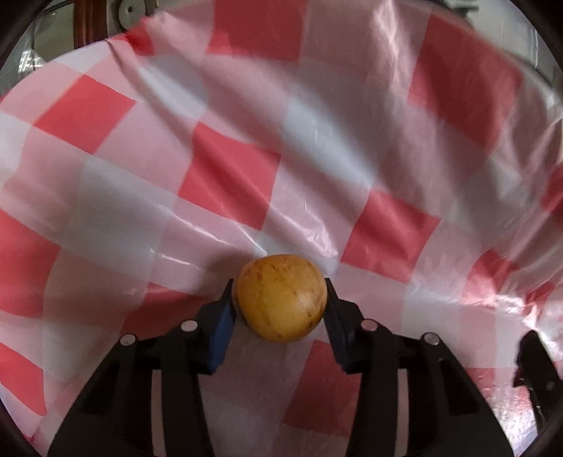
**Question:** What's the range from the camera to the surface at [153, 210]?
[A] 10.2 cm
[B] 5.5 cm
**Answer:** [A]

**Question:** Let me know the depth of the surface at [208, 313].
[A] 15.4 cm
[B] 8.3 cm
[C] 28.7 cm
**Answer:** [B]

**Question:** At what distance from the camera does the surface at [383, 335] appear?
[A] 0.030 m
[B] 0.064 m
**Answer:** [B]

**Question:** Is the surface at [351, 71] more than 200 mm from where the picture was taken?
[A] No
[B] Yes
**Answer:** [A]

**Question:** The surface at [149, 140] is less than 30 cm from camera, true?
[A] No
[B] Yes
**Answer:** [B]

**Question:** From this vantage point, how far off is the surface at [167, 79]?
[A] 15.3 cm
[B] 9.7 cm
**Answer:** [B]

